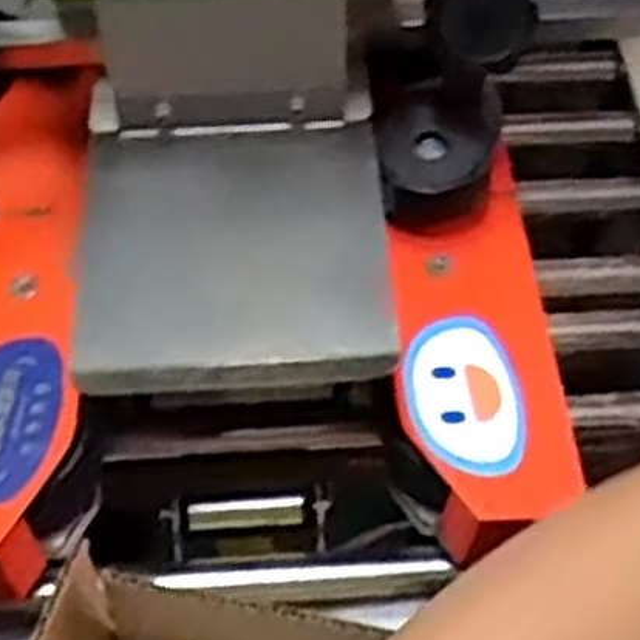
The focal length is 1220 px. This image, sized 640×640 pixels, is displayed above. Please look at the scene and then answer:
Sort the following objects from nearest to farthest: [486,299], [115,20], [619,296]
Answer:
1. [115,20]
2. [486,299]
3. [619,296]

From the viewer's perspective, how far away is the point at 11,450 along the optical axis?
2.173 ft

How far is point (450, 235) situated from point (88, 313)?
0.729 ft

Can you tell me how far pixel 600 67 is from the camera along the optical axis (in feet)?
3.056

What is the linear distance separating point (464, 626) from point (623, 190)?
57.3 centimetres

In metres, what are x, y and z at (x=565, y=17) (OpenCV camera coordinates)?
(0.153, -0.187, 0.744)

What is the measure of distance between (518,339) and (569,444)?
77 mm

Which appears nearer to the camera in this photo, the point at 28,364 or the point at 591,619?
the point at 591,619

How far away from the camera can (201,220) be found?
69.4cm

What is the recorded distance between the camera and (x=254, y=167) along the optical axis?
2.308 ft

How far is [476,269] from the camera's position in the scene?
2.446 feet

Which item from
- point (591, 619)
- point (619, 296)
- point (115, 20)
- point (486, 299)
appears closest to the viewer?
point (591, 619)

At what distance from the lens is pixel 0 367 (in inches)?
27.11

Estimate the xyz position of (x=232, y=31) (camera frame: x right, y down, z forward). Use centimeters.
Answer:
(-4.8, -15.8, 66.0)

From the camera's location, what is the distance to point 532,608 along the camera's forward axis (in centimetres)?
35.3

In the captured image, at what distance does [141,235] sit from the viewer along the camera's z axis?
2.279 feet

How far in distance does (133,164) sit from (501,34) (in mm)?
235

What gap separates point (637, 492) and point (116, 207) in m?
0.420

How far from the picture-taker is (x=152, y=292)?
69.4cm

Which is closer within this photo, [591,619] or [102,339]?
[591,619]

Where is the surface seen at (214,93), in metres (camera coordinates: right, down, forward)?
(-0.061, -0.130, 0.697)

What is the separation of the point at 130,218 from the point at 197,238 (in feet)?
0.132
